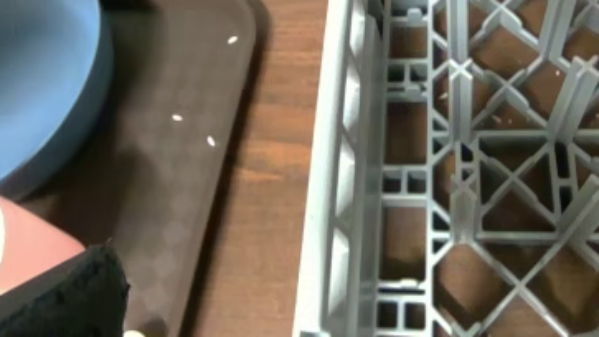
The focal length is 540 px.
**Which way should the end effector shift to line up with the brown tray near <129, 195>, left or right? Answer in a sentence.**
Compared with the jaws, the brown tray near <129, 195> is off to the left.

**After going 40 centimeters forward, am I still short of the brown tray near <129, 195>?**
no

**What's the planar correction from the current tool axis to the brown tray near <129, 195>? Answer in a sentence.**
To center the brown tray near <129, 195> on the tool axis, the gripper moves 15.1 centimeters to the left and 12.0 centimeters down.

